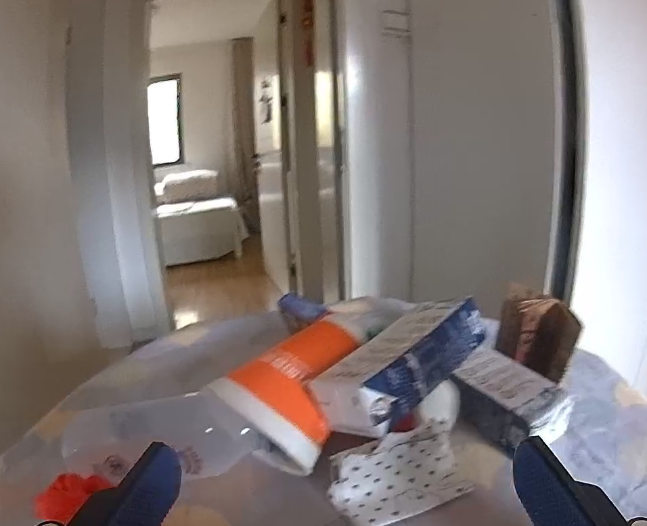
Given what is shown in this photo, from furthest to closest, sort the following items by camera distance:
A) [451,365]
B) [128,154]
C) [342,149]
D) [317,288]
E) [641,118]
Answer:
[317,288], [128,154], [342,149], [641,118], [451,365]

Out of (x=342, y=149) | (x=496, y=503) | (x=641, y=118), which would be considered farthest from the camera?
(x=342, y=149)

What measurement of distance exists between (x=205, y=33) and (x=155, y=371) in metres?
5.094

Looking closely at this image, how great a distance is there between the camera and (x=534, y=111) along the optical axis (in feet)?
2.075

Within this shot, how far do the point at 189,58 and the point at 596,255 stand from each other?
17.545ft

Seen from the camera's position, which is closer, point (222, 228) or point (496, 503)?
point (496, 503)

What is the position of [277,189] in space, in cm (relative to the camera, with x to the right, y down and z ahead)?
(-31.5, -50.1, 280.4)

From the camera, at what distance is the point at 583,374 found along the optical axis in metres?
0.341

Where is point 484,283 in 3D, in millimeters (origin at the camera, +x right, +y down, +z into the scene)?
(344, 38, 851)

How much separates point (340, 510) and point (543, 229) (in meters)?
0.604

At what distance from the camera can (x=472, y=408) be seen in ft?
0.954

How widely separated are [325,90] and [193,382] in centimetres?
100.5

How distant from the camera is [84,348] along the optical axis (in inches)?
42.22

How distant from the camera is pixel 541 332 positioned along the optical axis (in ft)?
1.037

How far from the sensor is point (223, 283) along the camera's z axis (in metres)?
3.259

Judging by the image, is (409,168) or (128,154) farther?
(128,154)

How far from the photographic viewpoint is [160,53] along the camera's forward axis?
15.046ft

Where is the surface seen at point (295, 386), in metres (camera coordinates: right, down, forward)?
(-0.020, 0.084, 0.276)

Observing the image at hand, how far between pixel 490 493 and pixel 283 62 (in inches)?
98.71

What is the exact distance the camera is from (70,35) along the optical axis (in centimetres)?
177.3

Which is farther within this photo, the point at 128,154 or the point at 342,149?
the point at 128,154

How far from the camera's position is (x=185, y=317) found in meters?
2.635

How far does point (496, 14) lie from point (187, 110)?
4961 millimetres
